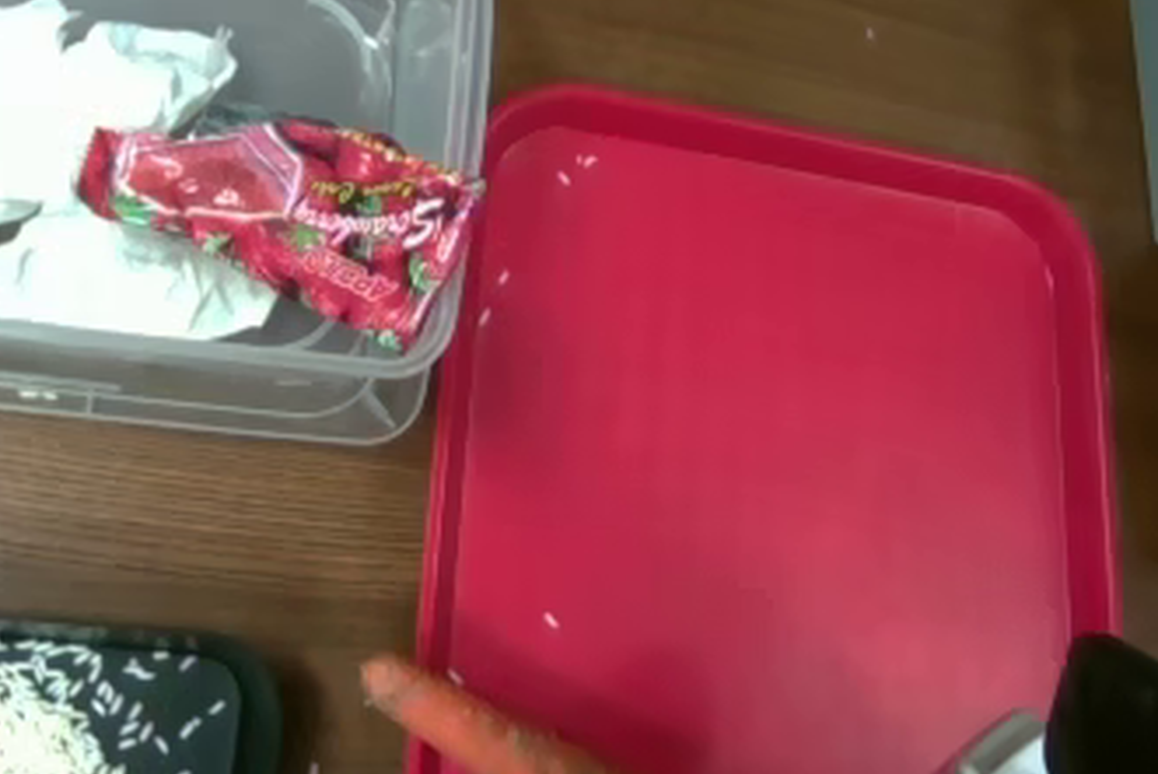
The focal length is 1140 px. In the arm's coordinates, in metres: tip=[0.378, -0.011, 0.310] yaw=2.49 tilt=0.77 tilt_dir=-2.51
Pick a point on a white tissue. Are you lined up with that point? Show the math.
White tissue: pixel (99, 274)
Where the gripper would land, going straight down: (258, 625)
Error right in the image ≈ -0.063 m
Error up in the image ≈ 0.113 m
Image right, in the arm's axes = (cos(yaw), sin(yaw)) = (cos(2.49), sin(2.49)) = (-0.795, 0.606)
Image up, in the arm's axes = (-sin(yaw), cos(yaw)) = (-0.606, -0.795)
Move = error right · image right + error up · image up = -0.063 · (-0.795, 0.606) + 0.113 · (-0.606, -0.795) = (-0.018, -0.128) m
Goal = tip + move = (0.378, -0.011) + (-0.018, -0.128) = (0.360, -0.139) m
Distance to move = √((-0.018)² + (-0.128)²) = 0.129 m
Lined up (within 0.02 m)? 0.129 ≥ 0.02, so no
